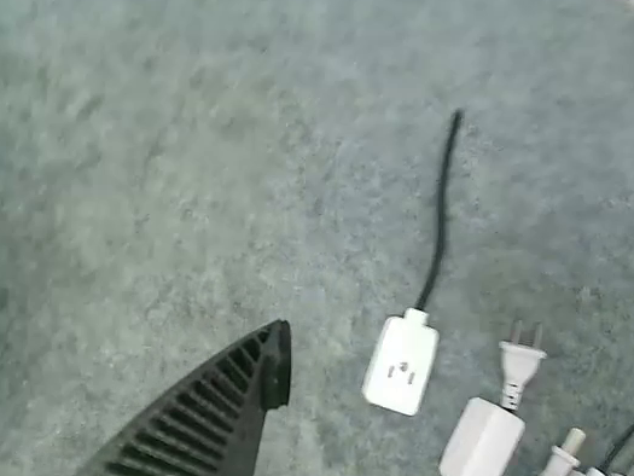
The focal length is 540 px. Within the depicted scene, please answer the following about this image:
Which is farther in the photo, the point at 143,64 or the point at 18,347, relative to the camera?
the point at 143,64

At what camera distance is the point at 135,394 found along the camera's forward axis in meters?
0.302

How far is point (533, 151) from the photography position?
355mm

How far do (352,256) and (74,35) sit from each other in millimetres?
209

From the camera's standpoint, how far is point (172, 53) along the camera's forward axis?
0.336 metres

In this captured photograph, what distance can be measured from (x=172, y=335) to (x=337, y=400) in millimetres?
102

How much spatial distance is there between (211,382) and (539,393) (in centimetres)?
28.1

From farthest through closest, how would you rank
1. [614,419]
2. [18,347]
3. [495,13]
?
[495,13]
[614,419]
[18,347]

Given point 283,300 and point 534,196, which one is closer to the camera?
point 283,300

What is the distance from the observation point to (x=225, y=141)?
1.087ft

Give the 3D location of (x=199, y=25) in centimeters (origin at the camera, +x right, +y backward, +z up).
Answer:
(-7.2, -34.2, 13.0)

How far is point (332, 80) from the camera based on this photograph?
1.138 feet

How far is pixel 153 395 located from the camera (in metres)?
0.303

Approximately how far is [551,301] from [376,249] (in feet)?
0.384

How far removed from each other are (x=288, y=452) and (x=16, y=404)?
0.147 m

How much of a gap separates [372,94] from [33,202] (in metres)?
0.210

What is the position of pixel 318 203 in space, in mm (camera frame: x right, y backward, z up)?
(1, -332, 21)

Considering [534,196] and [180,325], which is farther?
[534,196]

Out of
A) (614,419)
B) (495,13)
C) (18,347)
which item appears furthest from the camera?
(495,13)

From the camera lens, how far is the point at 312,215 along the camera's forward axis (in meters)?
0.330

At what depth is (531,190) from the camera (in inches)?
13.81

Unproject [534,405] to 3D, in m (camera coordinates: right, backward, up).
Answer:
(0.133, -0.327, -0.102)

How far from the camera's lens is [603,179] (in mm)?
358
